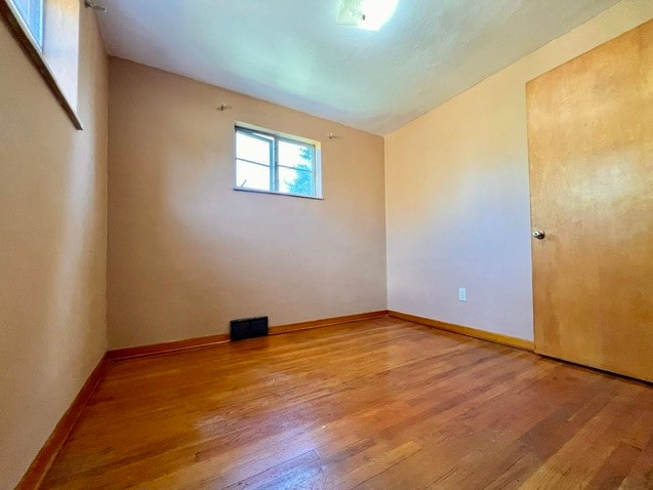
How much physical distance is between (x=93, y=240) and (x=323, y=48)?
2067 millimetres

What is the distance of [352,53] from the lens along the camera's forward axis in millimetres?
2030

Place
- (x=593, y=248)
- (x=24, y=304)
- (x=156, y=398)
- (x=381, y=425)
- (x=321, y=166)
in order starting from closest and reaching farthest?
(x=24, y=304) → (x=381, y=425) → (x=156, y=398) → (x=593, y=248) → (x=321, y=166)

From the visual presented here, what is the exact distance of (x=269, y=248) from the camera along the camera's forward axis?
2.62 metres

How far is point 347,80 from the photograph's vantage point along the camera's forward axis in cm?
234

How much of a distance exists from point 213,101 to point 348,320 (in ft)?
8.62

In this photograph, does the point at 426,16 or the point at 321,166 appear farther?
the point at 321,166

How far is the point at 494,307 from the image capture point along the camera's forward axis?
7.44ft

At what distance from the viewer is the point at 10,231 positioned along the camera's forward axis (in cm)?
74

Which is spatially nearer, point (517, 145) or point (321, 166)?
point (517, 145)

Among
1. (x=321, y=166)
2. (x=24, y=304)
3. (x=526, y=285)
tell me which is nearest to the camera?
(x=24, y=304)

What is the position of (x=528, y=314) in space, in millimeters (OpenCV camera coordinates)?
(1571, 538, 2027)

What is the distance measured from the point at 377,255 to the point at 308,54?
2239 mm

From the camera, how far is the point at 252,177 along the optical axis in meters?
2.62

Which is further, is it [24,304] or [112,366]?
[112,366]

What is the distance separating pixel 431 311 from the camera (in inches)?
111

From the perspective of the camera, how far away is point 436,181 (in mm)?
2795

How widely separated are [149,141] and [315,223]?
1642 mm

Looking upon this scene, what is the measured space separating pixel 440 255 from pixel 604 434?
5.97 feet

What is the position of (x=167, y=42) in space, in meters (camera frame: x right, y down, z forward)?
(-1.16, -1.48, 1.91)

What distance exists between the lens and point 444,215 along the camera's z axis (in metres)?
2.70

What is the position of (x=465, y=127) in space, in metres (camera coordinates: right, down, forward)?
(1.35, -1.14, 2.52)

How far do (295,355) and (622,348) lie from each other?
2070 millimetres
